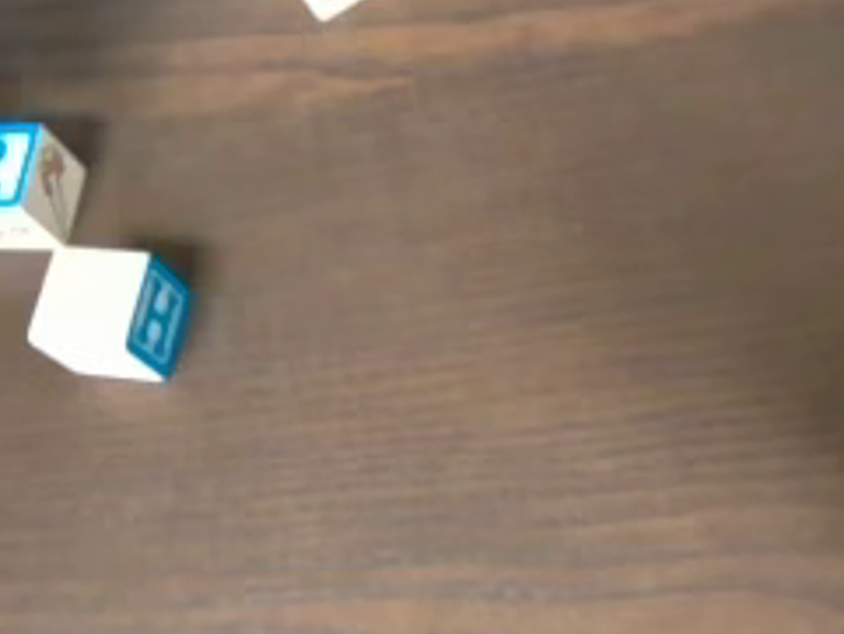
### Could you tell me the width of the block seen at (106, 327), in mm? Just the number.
41

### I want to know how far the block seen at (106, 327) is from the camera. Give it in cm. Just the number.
31.7

